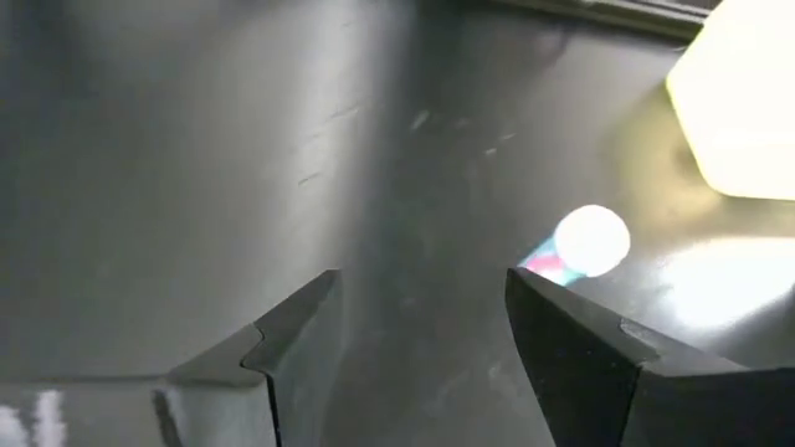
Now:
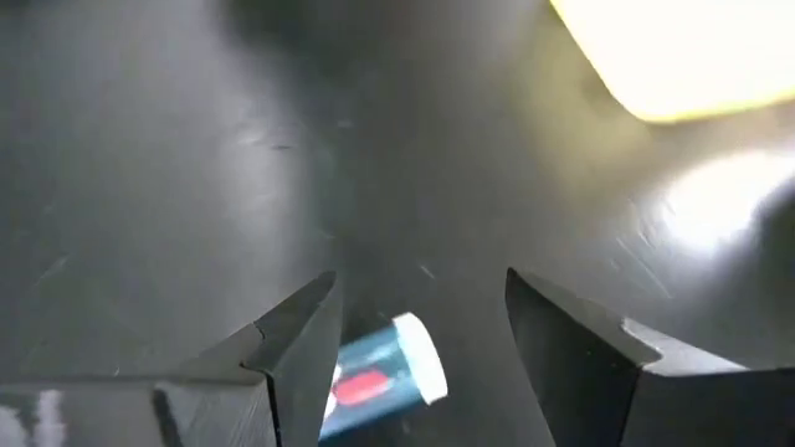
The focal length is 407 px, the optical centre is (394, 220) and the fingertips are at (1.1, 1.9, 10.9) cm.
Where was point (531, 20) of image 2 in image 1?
[644, 97]
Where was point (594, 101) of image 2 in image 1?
[685, 169]
